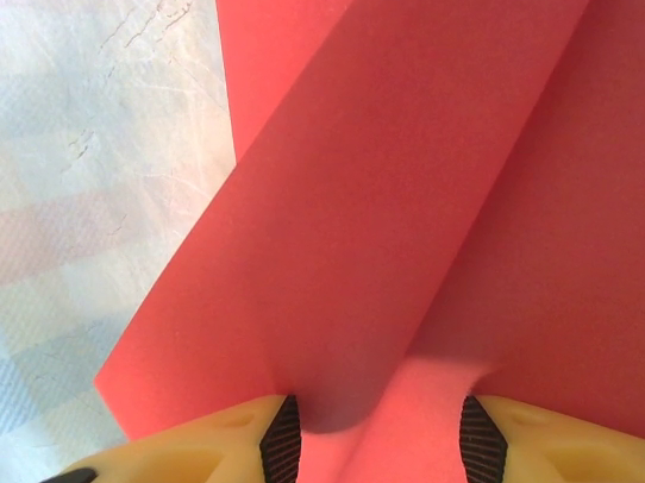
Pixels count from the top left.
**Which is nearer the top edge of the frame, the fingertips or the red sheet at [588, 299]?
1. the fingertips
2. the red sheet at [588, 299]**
2.

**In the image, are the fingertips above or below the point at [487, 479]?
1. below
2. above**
2.

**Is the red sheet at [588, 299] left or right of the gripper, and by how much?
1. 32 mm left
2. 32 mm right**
2.

